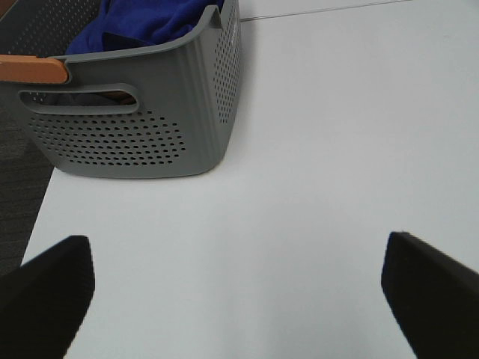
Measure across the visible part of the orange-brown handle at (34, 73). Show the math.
True span: about 2.4 cm
Endpoints: (34, 83), (35, 56)
Span in pixels = sqrt((35 - 34)^2 + (83 - 56)^2) = 27 px
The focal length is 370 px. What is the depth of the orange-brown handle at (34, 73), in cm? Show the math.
Distance from the camera = focal length * true span / span in pixels = 370 * 2.4 / 27 = 32.9 cm
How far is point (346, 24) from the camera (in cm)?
65.0
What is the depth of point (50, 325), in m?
0.095
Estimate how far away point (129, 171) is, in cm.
45.1
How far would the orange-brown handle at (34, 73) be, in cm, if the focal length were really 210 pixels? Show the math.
Distance from the camera = focal length * true span / span in pixels = 210 * 2.4 / 27 = 18.7 cm
